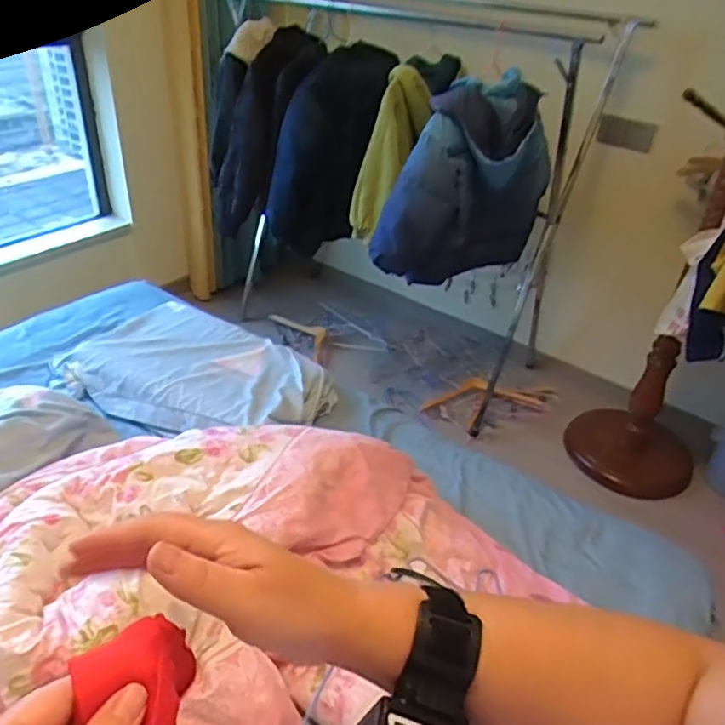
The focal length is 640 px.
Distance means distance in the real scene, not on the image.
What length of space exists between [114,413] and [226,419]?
0.308 metres

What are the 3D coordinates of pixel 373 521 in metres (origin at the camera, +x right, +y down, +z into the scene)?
(0.020, 0.271, 1.093)

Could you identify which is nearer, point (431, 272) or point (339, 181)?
point (431, 272)

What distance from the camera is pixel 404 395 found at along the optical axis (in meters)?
2.386

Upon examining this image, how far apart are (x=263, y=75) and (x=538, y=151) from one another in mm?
815

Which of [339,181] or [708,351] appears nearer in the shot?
[708,351]

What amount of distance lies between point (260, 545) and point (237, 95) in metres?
1.770

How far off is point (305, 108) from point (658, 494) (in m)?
1.618

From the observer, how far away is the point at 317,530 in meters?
1.022

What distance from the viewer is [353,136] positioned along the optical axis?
2028 millimetres

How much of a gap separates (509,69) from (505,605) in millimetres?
1552

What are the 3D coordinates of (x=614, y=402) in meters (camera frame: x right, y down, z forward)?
(0.932, 0.149, 2.366)

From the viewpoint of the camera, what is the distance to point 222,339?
62.45 inches

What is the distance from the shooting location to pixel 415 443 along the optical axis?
4.665 ft

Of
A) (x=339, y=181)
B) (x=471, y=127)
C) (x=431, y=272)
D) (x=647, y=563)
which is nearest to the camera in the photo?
(x=647, y=563)

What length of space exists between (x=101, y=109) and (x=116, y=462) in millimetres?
1742

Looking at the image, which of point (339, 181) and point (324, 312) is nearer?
point (339, 181)

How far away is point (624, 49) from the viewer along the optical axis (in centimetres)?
169.8

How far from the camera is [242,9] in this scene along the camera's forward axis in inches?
79.59

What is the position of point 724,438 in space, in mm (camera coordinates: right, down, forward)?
(1157, 243, 2047)

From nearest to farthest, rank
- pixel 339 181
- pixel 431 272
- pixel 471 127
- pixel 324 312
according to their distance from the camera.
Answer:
pixel 471 127
pixel 431 272
pixel 339 181
pixel 324 312

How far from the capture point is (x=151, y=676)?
0.307m

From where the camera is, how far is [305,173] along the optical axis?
1963mm
